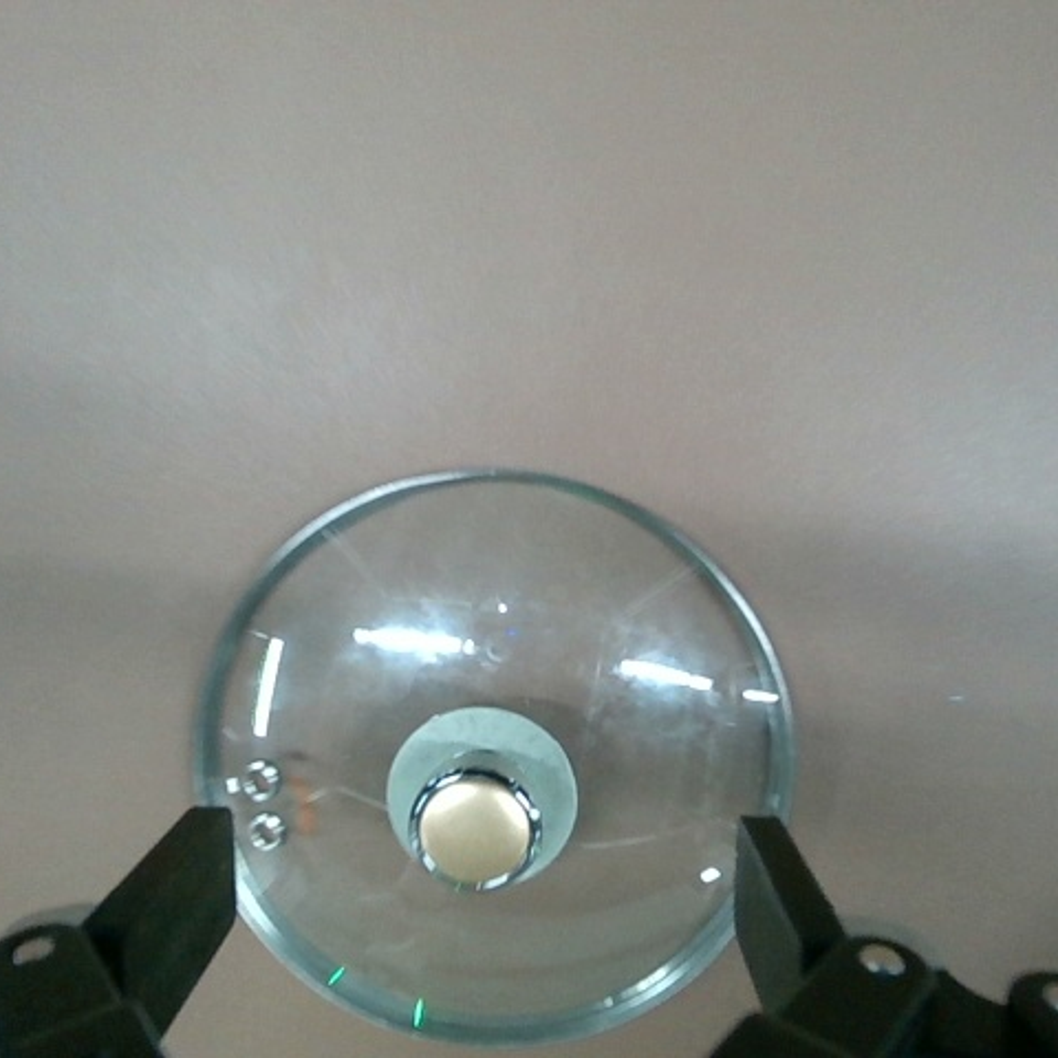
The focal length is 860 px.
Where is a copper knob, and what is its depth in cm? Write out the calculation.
Position in the image: (477, 823)
Endpoints: (415, 832), (536, 832)
Size in pixels = 536 - 415 = 121 px
Actual size ≈ 4.2 cm
Depth = focal length * actual size / size in pixels = 860 * 4.2 / 121 = 29.9 cm
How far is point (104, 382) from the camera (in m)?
0.34
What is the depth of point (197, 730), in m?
0.35
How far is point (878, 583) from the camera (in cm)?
34.3
